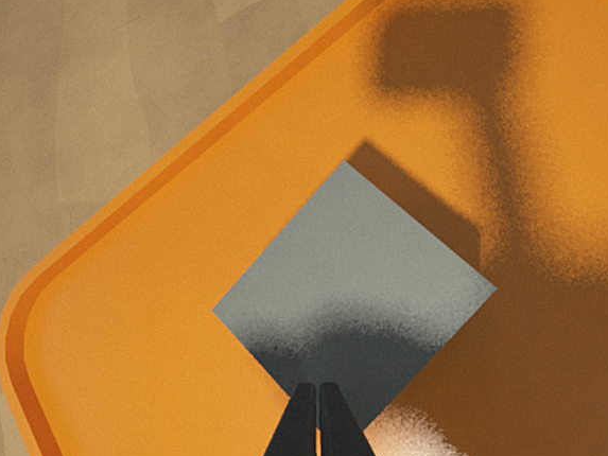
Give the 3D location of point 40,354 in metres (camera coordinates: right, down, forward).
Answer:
(-0.126, 0.061, 0.225)

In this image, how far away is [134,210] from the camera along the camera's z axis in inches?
8.75

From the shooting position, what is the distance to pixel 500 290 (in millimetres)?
168

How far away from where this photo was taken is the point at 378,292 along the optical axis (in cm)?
12.0

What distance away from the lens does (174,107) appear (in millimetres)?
230

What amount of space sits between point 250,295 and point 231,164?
9.5 centimetres

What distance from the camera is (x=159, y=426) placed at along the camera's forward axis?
7.87 inches

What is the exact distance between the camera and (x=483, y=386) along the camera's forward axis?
0.165m

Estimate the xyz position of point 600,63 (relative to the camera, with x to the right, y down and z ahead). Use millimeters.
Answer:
(111, -62, 171)

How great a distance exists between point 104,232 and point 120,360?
2.36 inches

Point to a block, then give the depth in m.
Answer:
[351,297], 0.122 m

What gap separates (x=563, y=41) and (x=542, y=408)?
5.40 inches

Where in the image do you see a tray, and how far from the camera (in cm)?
(462, 147), 18.1 cm

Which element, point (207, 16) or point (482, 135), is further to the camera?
point (207, 16)

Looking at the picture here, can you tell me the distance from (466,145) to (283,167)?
0.076m

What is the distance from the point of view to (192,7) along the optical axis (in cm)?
23.7

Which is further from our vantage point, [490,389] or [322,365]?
[490,389]

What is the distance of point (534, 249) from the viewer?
167 mm
